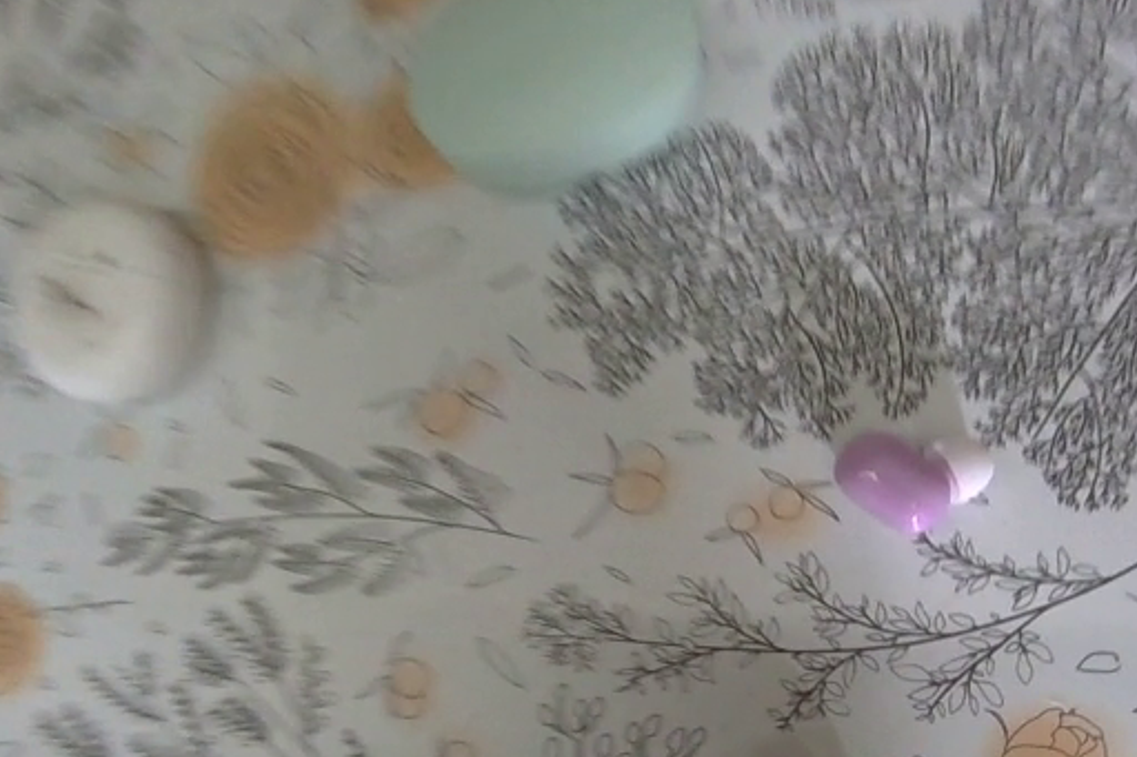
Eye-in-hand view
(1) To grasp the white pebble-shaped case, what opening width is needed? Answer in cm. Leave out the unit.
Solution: 4.8
